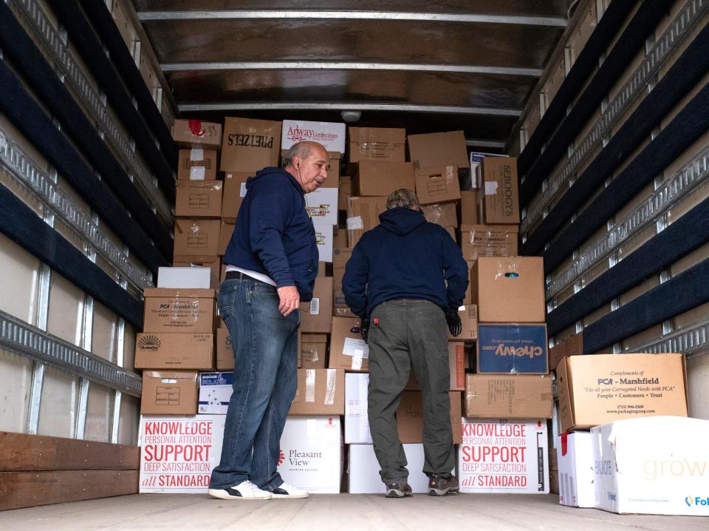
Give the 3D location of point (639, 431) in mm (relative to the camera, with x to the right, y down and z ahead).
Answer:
(904, 525, 2549)

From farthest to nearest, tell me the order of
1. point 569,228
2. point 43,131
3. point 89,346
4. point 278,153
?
point 278,153 > point 569,228 > point 89,346 > point 43,131

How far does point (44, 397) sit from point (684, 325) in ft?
7.88

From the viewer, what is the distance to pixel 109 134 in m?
3.91

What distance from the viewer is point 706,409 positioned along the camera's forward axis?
9.34ft

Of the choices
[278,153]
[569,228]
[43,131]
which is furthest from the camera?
[278,153]

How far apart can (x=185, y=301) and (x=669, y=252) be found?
2525mm

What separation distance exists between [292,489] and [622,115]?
7.25 ft

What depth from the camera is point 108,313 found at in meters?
3.97

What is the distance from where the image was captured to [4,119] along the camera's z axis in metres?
2.71

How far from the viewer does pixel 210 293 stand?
4.40 metres

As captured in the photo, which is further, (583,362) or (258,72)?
(258,72)

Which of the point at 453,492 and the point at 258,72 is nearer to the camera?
the point at 453,492

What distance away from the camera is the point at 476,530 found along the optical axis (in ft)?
6.31

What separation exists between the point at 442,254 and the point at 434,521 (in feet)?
6.84

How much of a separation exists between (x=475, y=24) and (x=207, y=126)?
5.93 ft

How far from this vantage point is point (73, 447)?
3.14 m

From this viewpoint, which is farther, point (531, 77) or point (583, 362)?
point (531, 77)

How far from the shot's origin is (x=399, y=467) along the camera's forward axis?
12.5 feet

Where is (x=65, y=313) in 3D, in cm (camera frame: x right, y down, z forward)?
(-120, 20, 333)

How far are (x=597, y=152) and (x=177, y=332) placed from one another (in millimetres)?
2382

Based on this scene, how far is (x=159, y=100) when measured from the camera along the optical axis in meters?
4.94

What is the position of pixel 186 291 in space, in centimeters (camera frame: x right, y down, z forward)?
(-92, 14, 439)
